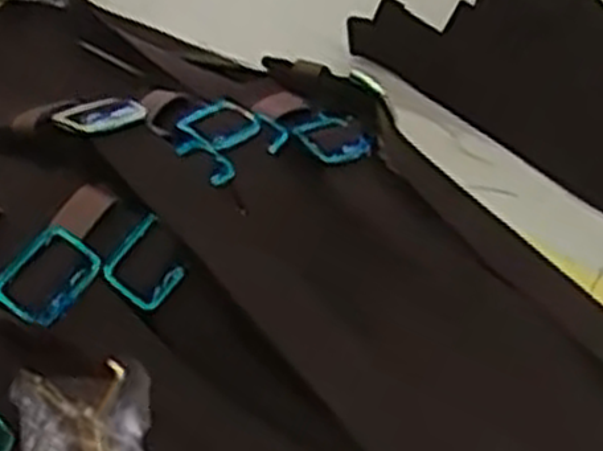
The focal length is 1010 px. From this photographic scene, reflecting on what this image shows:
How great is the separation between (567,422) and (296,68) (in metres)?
0.28

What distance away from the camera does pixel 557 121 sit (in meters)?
0.62

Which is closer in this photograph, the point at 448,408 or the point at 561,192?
the point at 448,408

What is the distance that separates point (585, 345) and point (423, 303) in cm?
8.0

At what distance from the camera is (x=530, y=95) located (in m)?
0.64

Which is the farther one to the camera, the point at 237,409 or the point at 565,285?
the point at 565,285

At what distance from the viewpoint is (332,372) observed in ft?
1.48

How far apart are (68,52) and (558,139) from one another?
319 millimetres

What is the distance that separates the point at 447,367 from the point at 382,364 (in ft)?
0.10

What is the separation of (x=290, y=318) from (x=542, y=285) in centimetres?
15.3

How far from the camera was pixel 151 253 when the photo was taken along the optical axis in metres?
0.46

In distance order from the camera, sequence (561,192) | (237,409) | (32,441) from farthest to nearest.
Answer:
(561,192) → (237,409) → (32,441)

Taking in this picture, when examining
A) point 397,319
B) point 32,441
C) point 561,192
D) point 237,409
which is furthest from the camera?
point 561,192

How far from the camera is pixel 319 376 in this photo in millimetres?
448

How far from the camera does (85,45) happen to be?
0.67 metres

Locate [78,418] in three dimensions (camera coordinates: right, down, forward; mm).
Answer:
(-85, 74, 380)

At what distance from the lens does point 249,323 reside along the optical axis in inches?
17.98

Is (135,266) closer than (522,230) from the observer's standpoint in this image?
Yes

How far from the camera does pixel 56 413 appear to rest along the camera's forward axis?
384mm

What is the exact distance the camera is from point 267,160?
0.55 m

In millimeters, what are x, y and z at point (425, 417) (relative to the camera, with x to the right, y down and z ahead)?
(54, 84, 448)

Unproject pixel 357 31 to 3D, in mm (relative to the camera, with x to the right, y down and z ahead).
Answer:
(37, -129, 681)

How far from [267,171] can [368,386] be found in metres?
0.14
